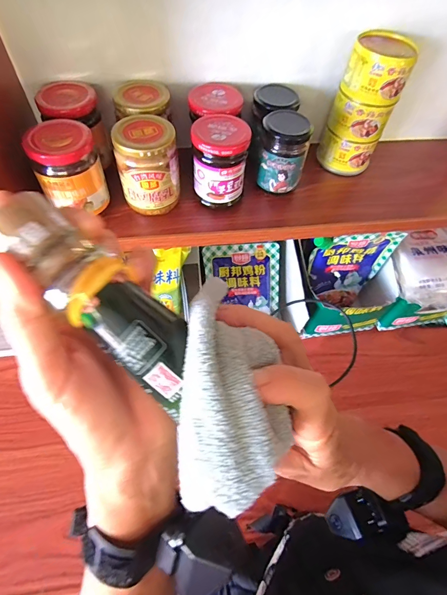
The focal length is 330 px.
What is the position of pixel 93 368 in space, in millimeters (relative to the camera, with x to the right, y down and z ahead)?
(-63, 34, 160)

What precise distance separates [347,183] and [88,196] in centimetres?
34.7

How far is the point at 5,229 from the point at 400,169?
521 mm

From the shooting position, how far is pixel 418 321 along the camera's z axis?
24.96 inches

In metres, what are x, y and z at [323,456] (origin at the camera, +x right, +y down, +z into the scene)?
(0.059, 0.093, 0.195)

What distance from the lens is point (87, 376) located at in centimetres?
15.6

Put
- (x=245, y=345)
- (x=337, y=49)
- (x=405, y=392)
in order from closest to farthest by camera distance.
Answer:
1. (x=245, y=345)
2. (x=337, y=49)
3. (x=405, y=392)

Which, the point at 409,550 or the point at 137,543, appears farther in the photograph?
the point at 409,550

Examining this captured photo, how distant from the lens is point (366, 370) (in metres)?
0.612

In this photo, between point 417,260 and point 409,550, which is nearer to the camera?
point 409,550

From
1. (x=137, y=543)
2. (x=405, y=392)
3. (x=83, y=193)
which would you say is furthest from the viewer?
(x=405, y=392)

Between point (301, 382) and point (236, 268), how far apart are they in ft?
1.485

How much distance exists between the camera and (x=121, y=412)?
162 millimetres

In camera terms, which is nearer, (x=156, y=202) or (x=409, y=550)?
(x=409, y=550)

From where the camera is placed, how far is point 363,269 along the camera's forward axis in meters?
0.598

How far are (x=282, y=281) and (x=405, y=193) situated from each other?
0.242 meters

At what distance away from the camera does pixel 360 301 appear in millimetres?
672

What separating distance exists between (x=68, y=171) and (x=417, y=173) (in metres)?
0.474

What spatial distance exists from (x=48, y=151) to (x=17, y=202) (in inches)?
8.53

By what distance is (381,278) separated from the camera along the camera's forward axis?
0.600 meters

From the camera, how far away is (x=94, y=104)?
375 mm

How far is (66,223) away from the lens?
15.5cm

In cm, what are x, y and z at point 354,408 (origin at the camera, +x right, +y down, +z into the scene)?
(23.3, 19.8, 59.0)
